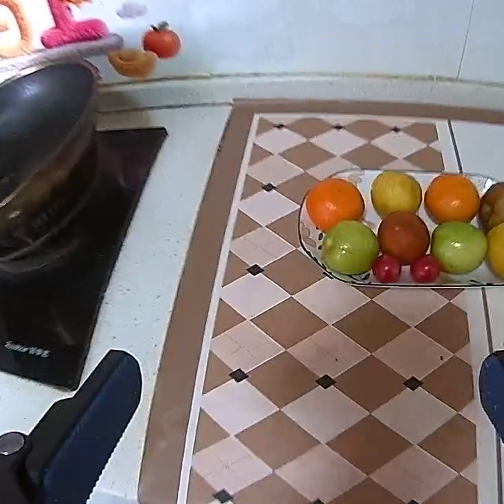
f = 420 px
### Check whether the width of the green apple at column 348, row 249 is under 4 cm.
No

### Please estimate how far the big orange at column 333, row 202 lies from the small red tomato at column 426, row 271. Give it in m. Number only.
0.120

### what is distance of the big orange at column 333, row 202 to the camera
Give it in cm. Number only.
44.2

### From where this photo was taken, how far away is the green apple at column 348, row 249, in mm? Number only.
409

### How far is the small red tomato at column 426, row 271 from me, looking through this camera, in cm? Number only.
40.5

